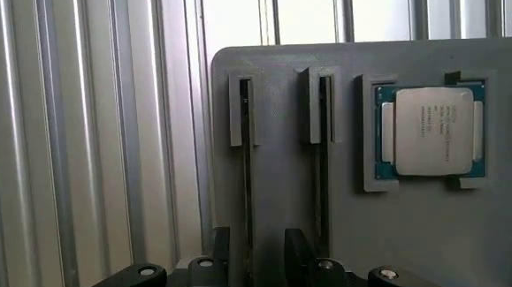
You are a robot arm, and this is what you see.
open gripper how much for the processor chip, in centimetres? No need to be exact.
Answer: Roughly 4 cm.
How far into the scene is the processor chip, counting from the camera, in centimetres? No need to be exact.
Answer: Roughly 17 cm.
